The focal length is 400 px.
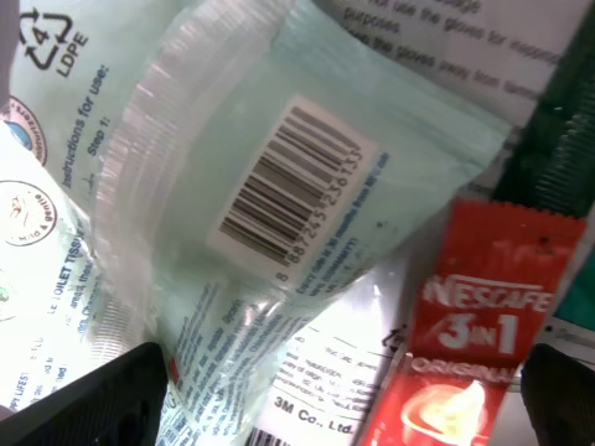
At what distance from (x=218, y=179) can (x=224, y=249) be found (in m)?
0.01

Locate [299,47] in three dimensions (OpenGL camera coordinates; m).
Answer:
(0.000, 0.032, -0.073)

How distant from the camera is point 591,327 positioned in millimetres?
86

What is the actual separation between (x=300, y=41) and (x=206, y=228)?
39mm

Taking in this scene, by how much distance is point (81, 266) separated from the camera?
0.10 m

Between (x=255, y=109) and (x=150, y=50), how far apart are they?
24 millimetres

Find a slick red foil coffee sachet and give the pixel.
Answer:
(474, 335)

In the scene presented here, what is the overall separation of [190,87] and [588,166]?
0.263 ft

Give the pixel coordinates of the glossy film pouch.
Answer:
[251,223]

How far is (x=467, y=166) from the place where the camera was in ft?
0.25

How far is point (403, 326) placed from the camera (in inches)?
3.68

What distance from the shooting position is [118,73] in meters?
0.08

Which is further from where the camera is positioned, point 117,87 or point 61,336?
point 61,336

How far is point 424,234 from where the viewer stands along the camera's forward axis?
0.09 metres

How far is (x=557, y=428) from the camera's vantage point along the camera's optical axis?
7.7cm

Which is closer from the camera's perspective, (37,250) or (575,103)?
(575,103)

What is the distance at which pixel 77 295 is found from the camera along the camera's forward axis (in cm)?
10.5

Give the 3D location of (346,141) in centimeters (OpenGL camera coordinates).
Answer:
(0.9, 1.5, -7.2)
